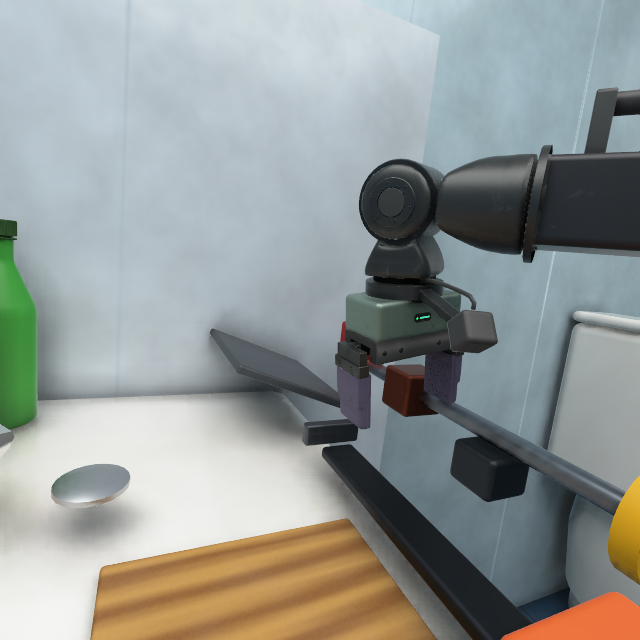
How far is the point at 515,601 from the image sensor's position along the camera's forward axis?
4.282 ft

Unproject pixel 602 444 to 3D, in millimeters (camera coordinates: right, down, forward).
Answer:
(755, 333, 1047)

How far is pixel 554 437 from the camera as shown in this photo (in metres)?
1.17

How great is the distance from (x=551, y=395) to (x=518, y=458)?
3.320ft

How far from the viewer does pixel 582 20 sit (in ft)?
3.17

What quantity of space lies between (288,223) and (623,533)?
1.644 feet

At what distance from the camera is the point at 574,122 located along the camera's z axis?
1018 millimetres

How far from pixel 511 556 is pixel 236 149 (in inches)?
55.86

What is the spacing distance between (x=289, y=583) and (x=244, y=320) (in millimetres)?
387

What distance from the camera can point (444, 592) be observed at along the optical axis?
0.742 feet

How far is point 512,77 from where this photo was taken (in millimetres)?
913

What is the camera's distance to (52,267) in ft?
1.57

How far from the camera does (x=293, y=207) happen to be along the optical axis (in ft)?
1.92

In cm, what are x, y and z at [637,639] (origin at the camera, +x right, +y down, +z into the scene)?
(13.6, 13.7, 16.8)

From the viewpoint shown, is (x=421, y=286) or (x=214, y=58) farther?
(x=214, y=58)

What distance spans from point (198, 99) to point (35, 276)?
30.1 cm

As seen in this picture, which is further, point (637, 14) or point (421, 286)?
point (637, 14)

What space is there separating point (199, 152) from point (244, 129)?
71mm

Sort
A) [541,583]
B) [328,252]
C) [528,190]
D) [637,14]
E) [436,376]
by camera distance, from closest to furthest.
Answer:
[528,190] → [436,376] → [328,252] → [637,14] → [541,583]

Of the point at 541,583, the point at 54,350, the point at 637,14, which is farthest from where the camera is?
the point at 541,583

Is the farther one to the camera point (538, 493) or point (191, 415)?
point (538, 493)

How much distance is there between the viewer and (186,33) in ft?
1.61

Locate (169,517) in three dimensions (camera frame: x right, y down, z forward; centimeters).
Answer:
(-11.9, 15.7, 31.1)
